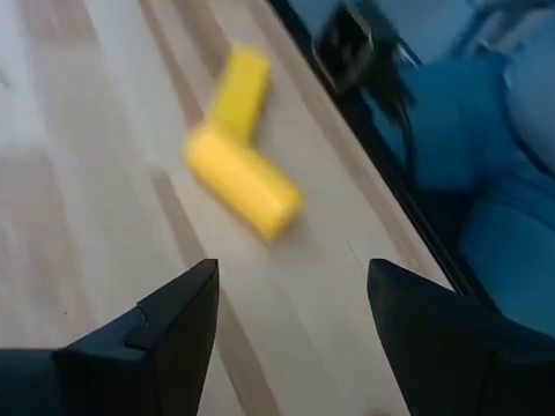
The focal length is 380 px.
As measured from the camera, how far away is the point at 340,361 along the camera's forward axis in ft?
0.583

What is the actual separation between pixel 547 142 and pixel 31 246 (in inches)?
26.88

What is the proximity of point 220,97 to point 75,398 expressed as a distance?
0.654 ft

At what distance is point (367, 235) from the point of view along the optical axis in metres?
0.221

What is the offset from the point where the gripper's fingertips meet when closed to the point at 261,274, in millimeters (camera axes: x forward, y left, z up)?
(76, 12, -13)

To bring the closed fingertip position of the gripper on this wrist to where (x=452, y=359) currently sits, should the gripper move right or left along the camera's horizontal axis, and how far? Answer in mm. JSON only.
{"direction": "right", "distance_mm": 26}

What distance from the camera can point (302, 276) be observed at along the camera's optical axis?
0.193m

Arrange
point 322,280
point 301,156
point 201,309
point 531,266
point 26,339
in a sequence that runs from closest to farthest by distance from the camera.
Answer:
point 201,309
point 26,339
point 322,280
point 301,156
point 531,266

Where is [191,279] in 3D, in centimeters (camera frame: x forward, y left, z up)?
(8.7, 2.0, -1.7)

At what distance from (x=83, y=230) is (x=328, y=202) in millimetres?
133

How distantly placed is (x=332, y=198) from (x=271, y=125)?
0.061 meters

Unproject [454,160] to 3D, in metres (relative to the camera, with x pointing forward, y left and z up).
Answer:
(0.654, -0.300, 0.081)

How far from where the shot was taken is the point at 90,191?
0.176 metres

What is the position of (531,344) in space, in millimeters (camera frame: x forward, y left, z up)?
(61, -40, -22)

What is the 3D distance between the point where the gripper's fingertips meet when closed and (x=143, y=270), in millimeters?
86

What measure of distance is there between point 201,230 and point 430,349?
13.4 cm

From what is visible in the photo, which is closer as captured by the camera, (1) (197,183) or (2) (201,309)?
(2) (201,309)

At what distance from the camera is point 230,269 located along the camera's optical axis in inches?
7.14

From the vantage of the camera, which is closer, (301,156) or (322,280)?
(322,280)

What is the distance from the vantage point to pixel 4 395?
34mm

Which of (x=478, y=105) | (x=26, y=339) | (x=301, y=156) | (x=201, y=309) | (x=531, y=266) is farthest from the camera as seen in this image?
(x=478, y=105)

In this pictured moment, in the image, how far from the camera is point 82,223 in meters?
0.167

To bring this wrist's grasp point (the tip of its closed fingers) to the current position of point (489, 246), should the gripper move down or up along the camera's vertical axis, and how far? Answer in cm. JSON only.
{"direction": "down", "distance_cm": 4.0}

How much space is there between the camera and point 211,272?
9.3 cm

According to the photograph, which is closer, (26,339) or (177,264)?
(26,339)

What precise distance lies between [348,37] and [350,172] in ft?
0.286

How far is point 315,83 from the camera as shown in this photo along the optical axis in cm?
27.5
